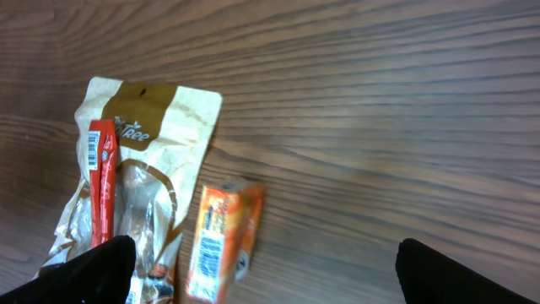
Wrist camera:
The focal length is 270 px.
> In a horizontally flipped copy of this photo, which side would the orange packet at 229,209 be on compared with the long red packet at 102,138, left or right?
Left
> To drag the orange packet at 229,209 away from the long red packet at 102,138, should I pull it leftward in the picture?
No
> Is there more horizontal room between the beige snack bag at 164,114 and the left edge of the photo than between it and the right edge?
No
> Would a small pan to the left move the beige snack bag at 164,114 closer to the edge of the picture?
No
